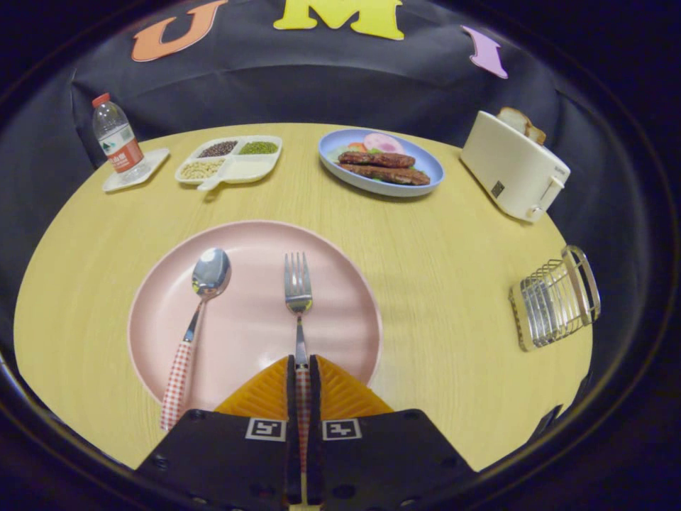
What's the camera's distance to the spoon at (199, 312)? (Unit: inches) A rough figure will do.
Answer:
I'd say 6in.
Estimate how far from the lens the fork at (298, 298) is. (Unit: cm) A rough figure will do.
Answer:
Looks like 18cm.
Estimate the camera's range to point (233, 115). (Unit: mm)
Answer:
It's roughly 482mm from the lens.
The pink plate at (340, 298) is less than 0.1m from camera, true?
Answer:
No.
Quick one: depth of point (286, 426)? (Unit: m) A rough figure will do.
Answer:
Close to 0.06m.
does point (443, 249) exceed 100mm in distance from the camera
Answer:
Yes.
